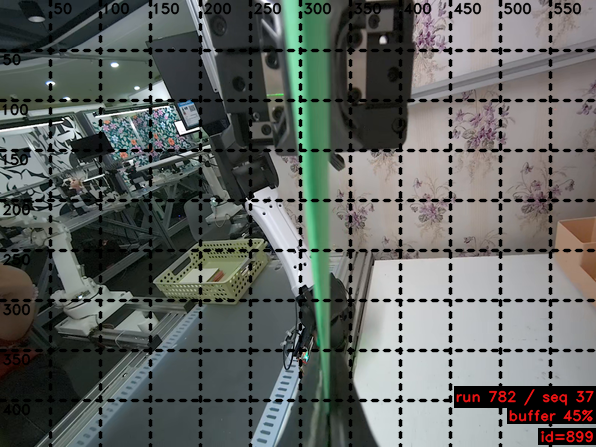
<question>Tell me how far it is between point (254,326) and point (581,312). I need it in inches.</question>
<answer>25.8</answer>
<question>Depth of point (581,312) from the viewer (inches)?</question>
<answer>15.7</answer>
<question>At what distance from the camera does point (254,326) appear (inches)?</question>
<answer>24.7</answer>
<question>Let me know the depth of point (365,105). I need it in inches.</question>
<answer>5.1</answer>
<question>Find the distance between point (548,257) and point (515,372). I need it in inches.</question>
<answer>12.5</answer>
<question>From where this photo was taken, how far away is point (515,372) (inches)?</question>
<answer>14.1</answer>
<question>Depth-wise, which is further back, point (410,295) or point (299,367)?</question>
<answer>point (410,295)</answer>
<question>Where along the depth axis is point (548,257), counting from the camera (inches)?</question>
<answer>20.4</answer>
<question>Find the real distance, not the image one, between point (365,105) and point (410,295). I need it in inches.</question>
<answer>20.9</answer>
